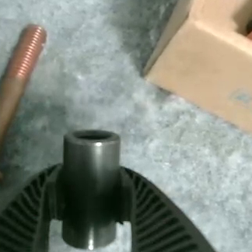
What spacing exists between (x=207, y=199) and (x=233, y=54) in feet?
0.209

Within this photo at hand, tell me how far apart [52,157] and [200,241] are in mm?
72

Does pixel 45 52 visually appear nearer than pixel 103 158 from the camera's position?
No

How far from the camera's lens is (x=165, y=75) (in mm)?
145

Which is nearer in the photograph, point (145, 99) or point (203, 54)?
point (203, 54)

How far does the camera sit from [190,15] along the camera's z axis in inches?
4.44

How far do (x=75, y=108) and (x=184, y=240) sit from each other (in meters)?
0.076

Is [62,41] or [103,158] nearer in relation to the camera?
[103,158]

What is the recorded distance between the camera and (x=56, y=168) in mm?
119

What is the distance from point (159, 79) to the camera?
150 millimetres

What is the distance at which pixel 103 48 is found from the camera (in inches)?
6.21

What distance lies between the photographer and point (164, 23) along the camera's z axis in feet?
0.554

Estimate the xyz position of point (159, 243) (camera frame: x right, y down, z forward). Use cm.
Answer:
(0.8, 3.0, 9.1)

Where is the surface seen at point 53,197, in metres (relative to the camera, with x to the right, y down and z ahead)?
(-0.023, 0.022, 0.109)

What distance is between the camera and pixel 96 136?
0.121m

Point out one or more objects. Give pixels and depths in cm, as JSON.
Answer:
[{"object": "black sleeve", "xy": [91, 171], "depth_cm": 10.9}]

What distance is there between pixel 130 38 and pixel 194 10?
52 millimetres

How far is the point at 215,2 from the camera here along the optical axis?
176 mm
